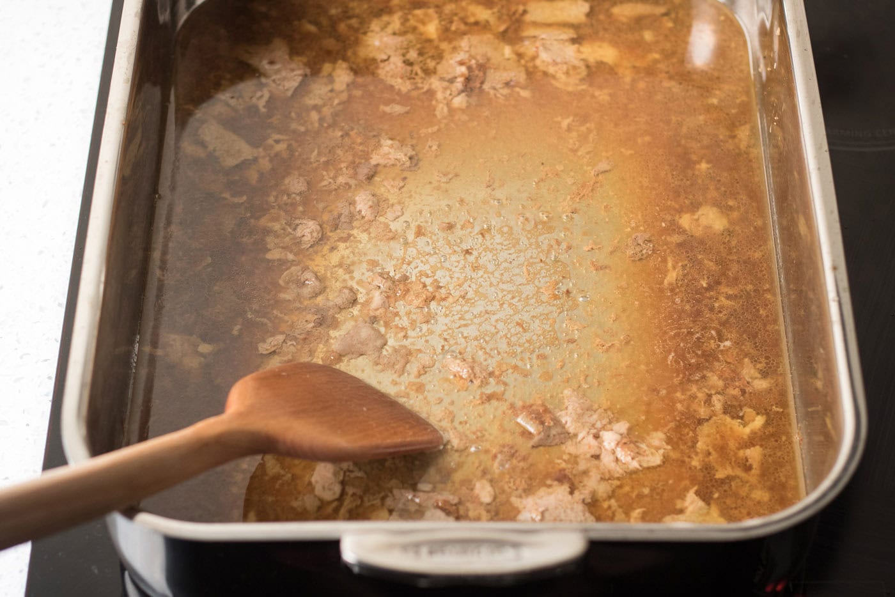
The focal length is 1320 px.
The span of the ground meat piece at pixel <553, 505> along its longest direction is 2.7 cm.
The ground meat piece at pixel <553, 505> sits 49.1 cm from the camera.
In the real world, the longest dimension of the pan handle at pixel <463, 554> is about 7.8 cm.
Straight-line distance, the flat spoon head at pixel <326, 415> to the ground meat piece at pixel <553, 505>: 9.1 cm.
